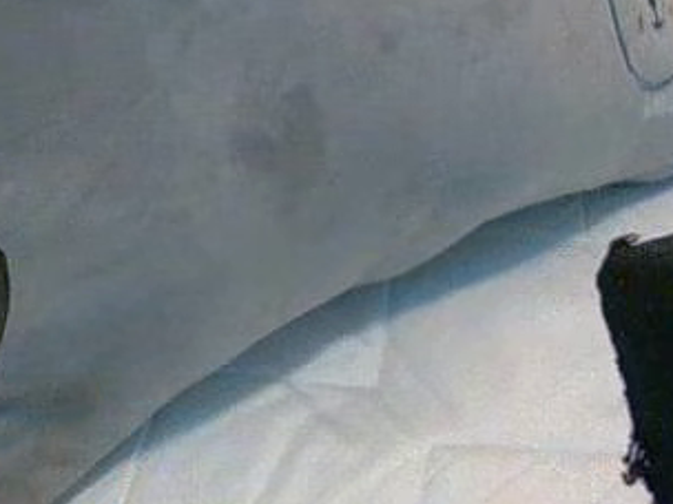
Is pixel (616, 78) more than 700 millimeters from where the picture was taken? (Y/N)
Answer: N
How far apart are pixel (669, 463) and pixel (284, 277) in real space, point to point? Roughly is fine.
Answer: around 251 millimeters
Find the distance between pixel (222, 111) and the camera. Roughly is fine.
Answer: around 309 millimeters
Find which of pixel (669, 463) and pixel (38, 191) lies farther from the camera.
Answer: pixel (38, 191)
